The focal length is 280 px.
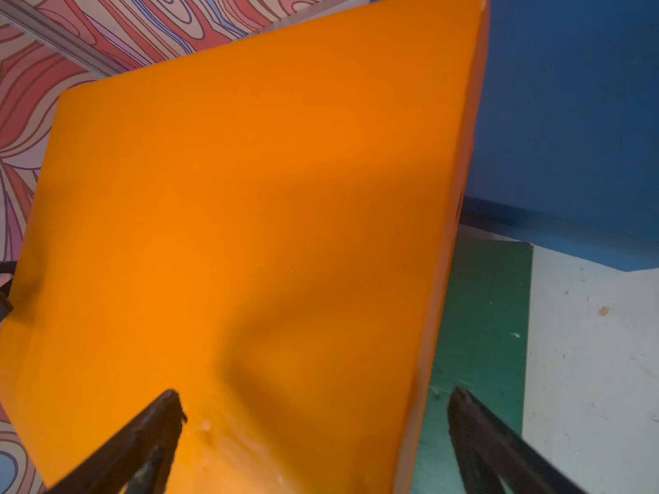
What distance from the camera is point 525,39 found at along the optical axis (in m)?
0.196

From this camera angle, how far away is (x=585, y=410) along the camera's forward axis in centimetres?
24.0

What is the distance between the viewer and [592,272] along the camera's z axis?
0.251 meters

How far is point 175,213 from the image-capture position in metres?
0.132

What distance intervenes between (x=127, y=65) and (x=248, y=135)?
0.768 m

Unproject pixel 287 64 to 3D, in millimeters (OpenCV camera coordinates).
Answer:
(-16, -66, 107)

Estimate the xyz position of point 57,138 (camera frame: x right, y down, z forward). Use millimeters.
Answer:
(-229, -86, 223)

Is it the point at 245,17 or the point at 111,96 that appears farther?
the point at 245,17

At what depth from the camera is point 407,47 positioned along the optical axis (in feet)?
0.281

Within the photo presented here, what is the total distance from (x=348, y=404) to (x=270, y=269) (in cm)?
5.0

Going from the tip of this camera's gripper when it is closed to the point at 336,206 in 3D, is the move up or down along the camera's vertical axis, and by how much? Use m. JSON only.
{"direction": "up", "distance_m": 0.063}

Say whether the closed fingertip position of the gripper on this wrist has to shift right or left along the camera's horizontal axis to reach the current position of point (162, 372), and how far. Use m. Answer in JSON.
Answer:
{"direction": "left", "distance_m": 0.072}

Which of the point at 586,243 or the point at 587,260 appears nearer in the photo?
the point at 586,243

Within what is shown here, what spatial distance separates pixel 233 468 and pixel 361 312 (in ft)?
0.239

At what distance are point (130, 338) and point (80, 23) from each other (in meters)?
0.736

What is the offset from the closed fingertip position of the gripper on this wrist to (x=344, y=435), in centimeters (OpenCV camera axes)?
(0.8, 0.2, -1.2)

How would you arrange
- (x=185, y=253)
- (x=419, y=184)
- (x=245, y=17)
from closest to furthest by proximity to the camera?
(x=419, y=184) → (x=185, y=253) → (x=245, y=17)

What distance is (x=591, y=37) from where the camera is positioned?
18.0 cm

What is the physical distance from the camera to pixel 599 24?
0.180 meters

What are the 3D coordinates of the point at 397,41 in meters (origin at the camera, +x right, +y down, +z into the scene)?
(0.021, -0.060, 0.087)

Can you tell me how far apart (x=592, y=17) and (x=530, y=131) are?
0.242 feet

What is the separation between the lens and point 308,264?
0.317 ft

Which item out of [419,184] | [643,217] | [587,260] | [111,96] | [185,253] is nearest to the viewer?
[419,184]

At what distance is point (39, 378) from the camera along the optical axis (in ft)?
0.592

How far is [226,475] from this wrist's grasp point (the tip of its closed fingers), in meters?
0.045

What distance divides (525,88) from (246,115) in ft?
0.621

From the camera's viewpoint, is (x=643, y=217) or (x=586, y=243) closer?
(x=643, y=217)
